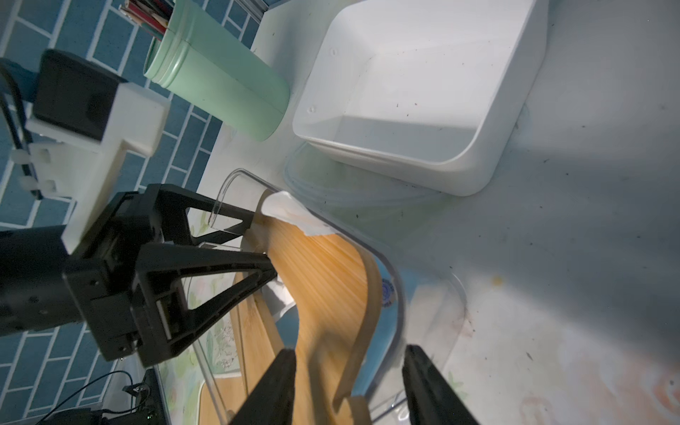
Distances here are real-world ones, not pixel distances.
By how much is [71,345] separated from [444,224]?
813 millimetres

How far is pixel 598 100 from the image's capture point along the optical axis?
150 mm

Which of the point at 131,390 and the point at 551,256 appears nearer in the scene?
the point at 551,256

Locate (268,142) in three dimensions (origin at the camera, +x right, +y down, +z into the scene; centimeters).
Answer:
(-12.5, -12.1, 40.1)

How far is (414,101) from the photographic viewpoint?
9.25 inches

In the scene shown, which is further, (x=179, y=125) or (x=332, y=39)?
(x=179, y=125)

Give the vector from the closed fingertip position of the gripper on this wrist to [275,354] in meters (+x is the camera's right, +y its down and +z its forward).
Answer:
(-0.039, 0.020, 0.039)

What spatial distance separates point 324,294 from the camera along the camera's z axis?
0.357ft

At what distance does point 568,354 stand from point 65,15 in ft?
2.448

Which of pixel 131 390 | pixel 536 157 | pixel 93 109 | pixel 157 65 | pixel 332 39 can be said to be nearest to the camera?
pixel 93 109

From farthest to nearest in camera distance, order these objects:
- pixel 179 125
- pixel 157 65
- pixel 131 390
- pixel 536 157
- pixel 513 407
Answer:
pixel 179 125
pixel 131 390
pixel 157 65
pixel 536 157
pixel 513 407

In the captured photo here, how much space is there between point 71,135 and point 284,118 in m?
0.296

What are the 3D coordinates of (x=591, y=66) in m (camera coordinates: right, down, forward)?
(0.162, -0.094, 0.156)

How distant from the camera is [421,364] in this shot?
0.082 meters

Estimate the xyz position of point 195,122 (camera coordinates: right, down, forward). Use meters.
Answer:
(-0.348, -0.214, 0.562)

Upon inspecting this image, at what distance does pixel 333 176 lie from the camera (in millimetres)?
284

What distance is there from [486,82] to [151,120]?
236mm

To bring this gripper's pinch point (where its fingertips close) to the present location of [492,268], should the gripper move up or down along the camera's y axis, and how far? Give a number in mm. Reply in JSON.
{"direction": "up", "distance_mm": 19}

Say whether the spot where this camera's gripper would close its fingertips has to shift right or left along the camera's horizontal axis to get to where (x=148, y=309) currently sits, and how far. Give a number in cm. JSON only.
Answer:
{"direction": "left", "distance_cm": 10.4}

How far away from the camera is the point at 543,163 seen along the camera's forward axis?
0.526ft

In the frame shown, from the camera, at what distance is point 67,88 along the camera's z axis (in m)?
0.114

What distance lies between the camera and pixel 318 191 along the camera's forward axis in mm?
294

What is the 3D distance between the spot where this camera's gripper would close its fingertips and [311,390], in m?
0.019

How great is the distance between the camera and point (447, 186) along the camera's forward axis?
0.585 feet

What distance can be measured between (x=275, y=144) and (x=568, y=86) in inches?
13.62

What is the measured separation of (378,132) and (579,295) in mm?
199

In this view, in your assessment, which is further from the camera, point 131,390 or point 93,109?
point 131,390
